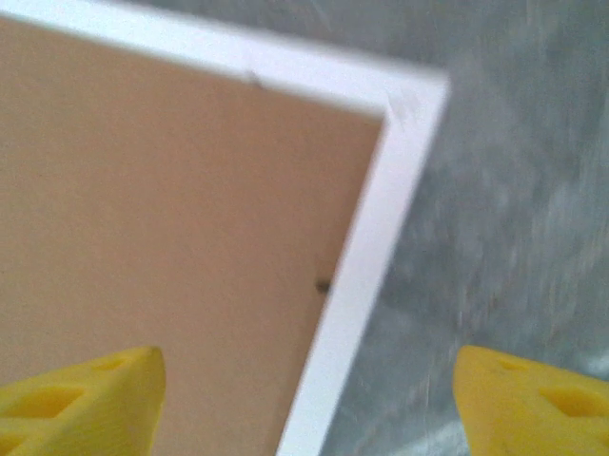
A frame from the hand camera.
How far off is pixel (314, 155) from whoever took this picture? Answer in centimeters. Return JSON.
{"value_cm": 16.9}
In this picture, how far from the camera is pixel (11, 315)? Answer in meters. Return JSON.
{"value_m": 0.225}
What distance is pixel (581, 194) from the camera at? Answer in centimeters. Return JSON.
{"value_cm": 15.2}
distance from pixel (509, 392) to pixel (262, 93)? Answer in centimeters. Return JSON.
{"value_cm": 15.2}
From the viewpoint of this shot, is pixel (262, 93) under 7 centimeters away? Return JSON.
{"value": false}
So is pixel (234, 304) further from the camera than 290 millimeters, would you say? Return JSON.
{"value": false}
